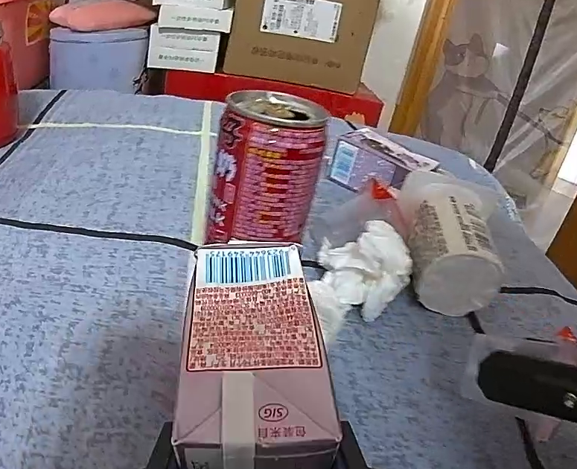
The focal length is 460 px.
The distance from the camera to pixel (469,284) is 227 millimeters.
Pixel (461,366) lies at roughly 209 millimeters from the camera.
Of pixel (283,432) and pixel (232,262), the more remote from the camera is pixel (232,262).
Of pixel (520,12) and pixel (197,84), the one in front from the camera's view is pixel (197,84).
